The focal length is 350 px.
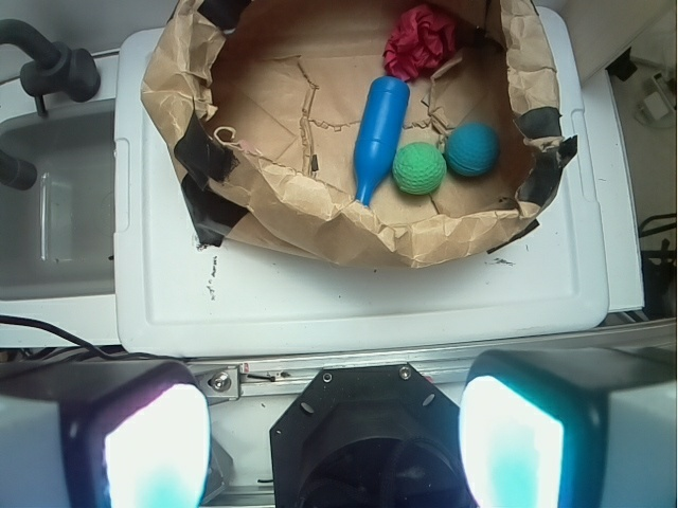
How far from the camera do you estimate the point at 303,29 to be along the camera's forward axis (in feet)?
0.97

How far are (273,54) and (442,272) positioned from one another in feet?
0.81

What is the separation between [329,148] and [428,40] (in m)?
0.12

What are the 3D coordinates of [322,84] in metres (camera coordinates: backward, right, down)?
(-0.305, 0.000, -0.155)

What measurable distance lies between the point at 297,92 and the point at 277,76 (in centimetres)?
2.4

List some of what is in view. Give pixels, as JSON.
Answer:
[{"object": "blue bottle", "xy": [379, 132]}]

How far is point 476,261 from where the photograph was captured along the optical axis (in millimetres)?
307

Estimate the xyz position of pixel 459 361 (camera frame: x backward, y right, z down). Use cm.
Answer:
(-29.9, 11.9, 8.9)

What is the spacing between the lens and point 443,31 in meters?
0.28

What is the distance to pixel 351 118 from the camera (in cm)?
30.2

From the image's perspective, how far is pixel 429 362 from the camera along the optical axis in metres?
0.30

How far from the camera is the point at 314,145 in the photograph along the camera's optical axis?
300 mm

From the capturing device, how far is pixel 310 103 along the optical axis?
304 millimetres

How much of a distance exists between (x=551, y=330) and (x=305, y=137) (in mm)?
277

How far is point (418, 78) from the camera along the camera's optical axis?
0.30m
